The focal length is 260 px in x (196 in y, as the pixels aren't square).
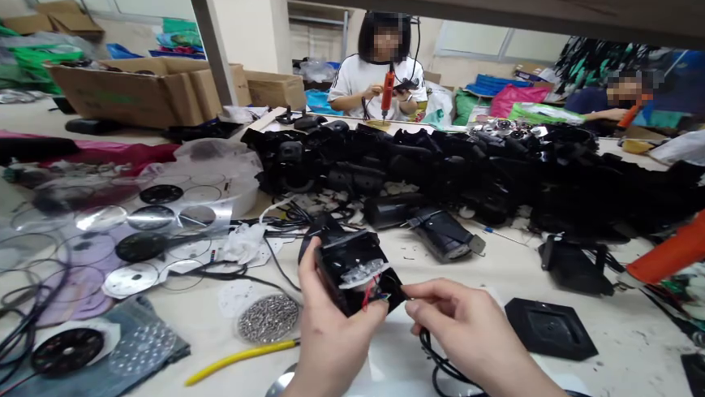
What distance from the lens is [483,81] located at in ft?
7.670

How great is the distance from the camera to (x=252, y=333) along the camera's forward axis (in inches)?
13.54

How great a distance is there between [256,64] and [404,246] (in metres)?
1.721

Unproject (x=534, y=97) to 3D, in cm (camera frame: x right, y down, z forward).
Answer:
(166.1, -121.4, 204.1)

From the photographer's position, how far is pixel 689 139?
2.821 ft

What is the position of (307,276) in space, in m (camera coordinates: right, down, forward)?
(-0.042, 0.099, 0.273)

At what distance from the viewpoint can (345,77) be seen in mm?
1099

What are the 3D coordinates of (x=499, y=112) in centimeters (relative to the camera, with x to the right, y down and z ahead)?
(144.5, -111.0, 226.6)

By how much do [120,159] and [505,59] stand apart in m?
3.399

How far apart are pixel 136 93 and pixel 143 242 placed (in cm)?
68.1

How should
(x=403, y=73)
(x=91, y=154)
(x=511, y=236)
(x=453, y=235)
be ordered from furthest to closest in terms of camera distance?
(x=403, y=73), (x=91, y=154), (x=511, y=236), (x=453, y=235)

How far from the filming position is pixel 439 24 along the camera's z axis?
219.9 cm

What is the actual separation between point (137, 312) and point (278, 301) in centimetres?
15.3

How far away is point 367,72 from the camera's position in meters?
1.093

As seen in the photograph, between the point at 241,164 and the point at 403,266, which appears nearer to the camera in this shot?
the point at 403,266

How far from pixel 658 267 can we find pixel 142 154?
0.963 metres

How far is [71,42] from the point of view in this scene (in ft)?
7.446

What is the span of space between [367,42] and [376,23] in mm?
98

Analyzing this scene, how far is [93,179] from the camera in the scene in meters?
0.581

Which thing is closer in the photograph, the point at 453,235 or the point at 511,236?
the point at 453,235

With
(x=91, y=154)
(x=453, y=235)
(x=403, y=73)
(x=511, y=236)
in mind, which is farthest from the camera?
(x=403, y=73)

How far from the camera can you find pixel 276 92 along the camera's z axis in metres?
1.110
